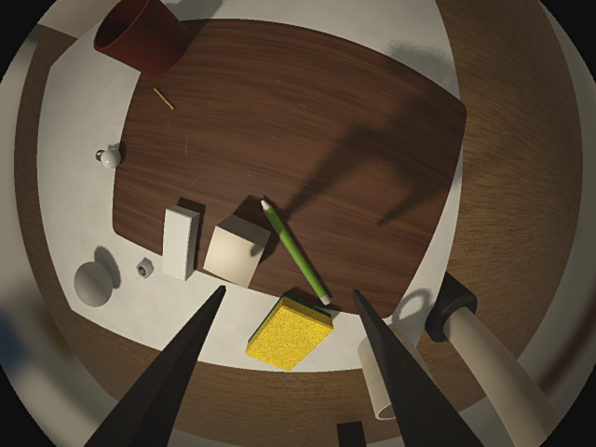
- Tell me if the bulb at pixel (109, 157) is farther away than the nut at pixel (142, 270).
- No.
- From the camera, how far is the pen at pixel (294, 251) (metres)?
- 0.188 m.
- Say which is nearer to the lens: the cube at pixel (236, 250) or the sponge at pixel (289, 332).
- The cube.
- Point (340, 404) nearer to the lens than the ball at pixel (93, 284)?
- No.
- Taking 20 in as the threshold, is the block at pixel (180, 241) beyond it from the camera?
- No.
